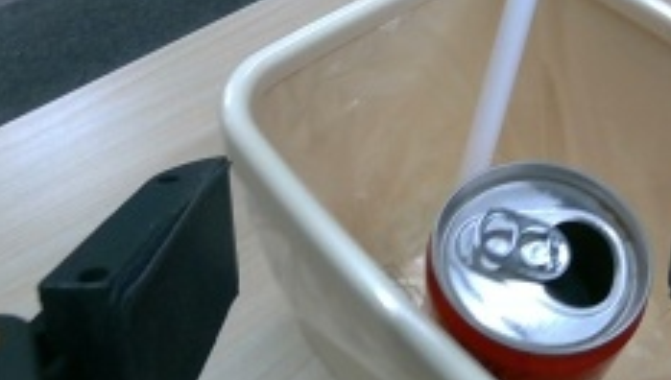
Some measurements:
Question: Distance of pixel (41, 205) relative to the can at pixel (539, 295)?
A) 49 centimetres
B) 29 centimetres
C) 10 centimetres
D) 17 centimetres
Answer: B

Question: Estimate how far from the lens the can at pixel (539, 295) is.
A) 15 centimetres
B) 23 centimetres
C) 35 centimetres
Answer: A

Question: I need to know which of pixel (646, 364) and pixel (286, 228) is farther from the camera.
A) pixel (286, 228)
B) pixel (646, 364)
Answer: B

